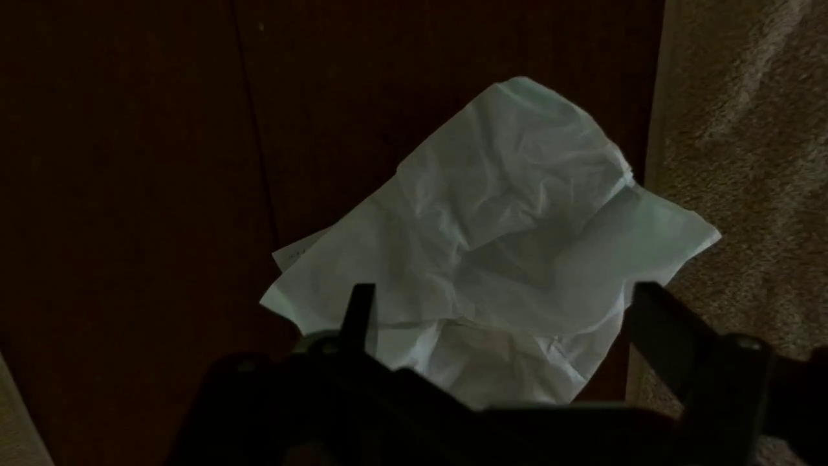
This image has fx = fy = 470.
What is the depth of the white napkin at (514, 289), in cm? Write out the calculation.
Physical size ~ 15.4 cm
Edges: (392, 178), (598, 365)
Size in the image = sqrt((598 - 392)**2 + (365 - 178)**2) = 278 px
Depth = focal length * physical size / size in the image = 470 * 15.4 / 278 = 26.0 cm
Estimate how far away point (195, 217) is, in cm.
25.9
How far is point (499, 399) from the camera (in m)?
0.28
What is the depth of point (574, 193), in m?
0.23
